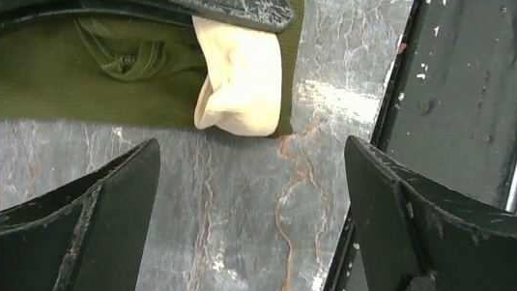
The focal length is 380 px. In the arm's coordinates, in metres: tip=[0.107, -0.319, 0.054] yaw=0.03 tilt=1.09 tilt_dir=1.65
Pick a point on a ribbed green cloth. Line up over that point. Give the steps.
Ribbed green cloth: at (101, 71)
Going straight down, the gripper lands at: (260, 157)
Error right in the picture ≈ -0.080 m
Error up in the picture ≈ 0.042 m
Picture right, in the arm's axes = (cos(yaw), sin(yaw)) = (cos(0.03), sin(0.03)) = (1.000, 0.030)
Picture up, in the arm's axes = (-sin(yaw), cos(yaw)) = (-0.030, 1.000)
Move = error right * picture right + error up * picture up = -0.080 * (1.000, 0.030) + 0.042 * (-0.030, 1.000) = (-0.081, 0.040) m
New position = tip + move = (0.107, -0.319) + (-0.081, 0.040) = (0.026, -0.279) m
Length of the move = sqrt((-0.081)^2 + 0.040^2) = 0.090 m
Lined up before the move (within 0.02 m)? 0.090 >= 0.02, so no
